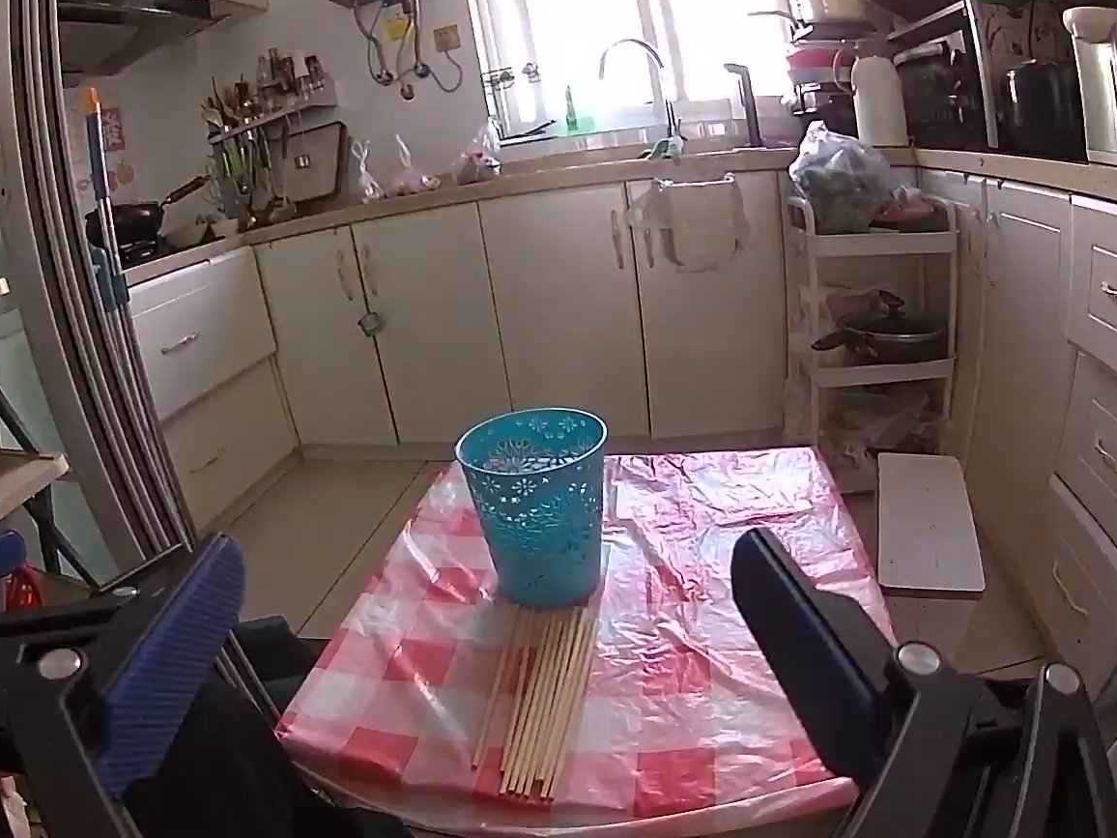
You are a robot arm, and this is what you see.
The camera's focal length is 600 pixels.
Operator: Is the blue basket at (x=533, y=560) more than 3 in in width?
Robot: yes
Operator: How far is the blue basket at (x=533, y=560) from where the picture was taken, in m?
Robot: roughly 0.503 m
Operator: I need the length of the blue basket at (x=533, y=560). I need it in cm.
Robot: roughly 19.1 cm
